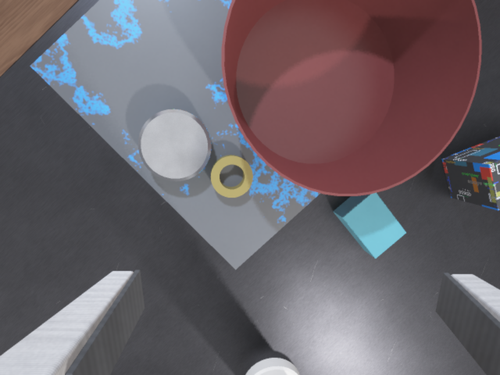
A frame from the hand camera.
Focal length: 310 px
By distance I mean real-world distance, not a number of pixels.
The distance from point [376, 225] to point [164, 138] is 293 mm.
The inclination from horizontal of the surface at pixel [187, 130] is 0 deg.
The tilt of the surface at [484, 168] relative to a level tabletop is 89 deg.
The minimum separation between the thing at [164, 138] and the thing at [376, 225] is 188 mm.
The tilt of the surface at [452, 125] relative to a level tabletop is 85 deg.
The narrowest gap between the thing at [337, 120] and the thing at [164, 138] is 40 mm.
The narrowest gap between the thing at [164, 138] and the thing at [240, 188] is 9 mm.
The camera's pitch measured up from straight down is 12 deg.
